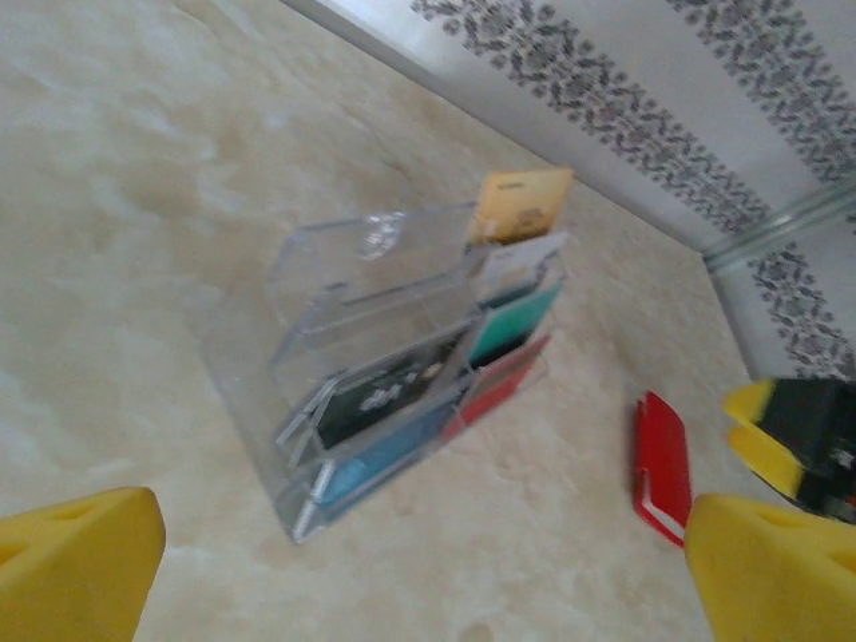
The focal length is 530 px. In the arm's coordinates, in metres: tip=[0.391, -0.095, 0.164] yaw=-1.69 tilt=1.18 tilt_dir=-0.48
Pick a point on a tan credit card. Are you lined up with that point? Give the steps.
Tan credit card: at (522, 201)
Spot straight below the gripper: (153, 593)
Offset right in the image ≈ 0.100 m
Offset up in the image ≈ 0.183 m
Image right, in the arm's axes = (cos(yaw), sin(yaw)) = (cos(-1.69), sin(-1.69)) = (-0.119, -0.993)
Image up, in the arm's axes = (-sin(yaw), cos(yaw)) = (0.993, -0.119)
Move = offset right × image right + offset up × image up = 0.100 × (-0.119, -0.993) + 0.183 × (0.993, -0.119) = (0.170, -0.121) m
Target = tip + move = (0.391, -0.095) + (0.170, -0.121) = (0.561, -0.216) m
Length of the move = √(0.170² + (-0.121)²) = 0.209 m
Lined up (within 0.02 m)? 0.209 ≥ 0.02, so no
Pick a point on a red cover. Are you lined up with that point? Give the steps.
Red cover: at (661, 494)
Spot straight below the gripper: (153, 593)
Offset right in the image ≈ 0.343 m
Offset up in the image ≈ 0.095 m
Image right, in the arm's axes = (cos(yaw), sin(yaw)) = (cos(-1.69), sin(-1.69)) = (-0.119, -0.993)
Image up, in the arm's axes = (-sin(yaw), cos(yaw)) = (0.993, -0.119)
Move = offset right × image right + offset up × image up = 0.343 × (-0.119, -0.993) + 0.095 × (0.993, -0.119) = (0.054, -0.352) m
Target = tip + move = (0.391, -0.095) + (0.054, -0.352) = (0.445, -0.447) m
Length of the move = √(0.054² + (-0.352)²) = 0.356 m
Lined up (within 0.02 m)? 0.356 ≥ 0.02, so no
